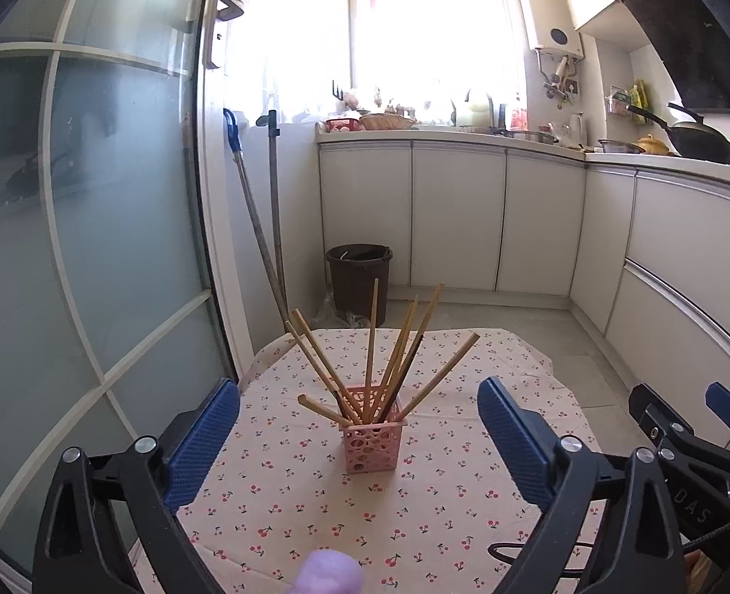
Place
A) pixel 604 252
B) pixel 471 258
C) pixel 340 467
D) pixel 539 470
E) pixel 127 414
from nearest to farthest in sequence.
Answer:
pixel 539 470, pixel 127 414, pixel 340 467, pixel 604 252, pixel 471 258

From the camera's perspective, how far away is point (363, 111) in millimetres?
1576

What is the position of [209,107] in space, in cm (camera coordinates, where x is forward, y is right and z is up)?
(37.5, -25.2, 31.0)

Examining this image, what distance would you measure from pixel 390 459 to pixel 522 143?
1.26 meters

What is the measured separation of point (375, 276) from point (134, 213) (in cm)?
89.9

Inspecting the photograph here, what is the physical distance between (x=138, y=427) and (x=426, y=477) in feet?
1.25

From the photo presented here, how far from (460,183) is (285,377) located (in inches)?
40.97

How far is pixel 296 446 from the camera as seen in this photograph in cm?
39.9

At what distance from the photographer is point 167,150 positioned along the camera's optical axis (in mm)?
326

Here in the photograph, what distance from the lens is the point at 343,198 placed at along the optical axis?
1290 mm

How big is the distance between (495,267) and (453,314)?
0.29 metres

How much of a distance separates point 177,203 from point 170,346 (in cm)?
21.2

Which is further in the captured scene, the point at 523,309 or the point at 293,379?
the point at 523,309

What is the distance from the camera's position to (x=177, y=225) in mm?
380

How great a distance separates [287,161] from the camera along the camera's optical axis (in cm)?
95.0

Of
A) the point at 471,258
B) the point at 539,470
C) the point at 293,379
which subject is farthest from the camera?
the point at 471,258

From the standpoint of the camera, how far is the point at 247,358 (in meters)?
0.58

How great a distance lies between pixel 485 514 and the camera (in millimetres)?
280

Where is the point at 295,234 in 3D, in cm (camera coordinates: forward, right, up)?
(108.4, -25.4, 23.2)

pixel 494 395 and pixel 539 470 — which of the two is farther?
pixel 494 395

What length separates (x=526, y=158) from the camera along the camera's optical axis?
1061mm

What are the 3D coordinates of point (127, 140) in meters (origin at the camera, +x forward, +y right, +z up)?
(0.247, -0.290, 0.193)

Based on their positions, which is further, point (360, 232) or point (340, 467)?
point (360, 232)
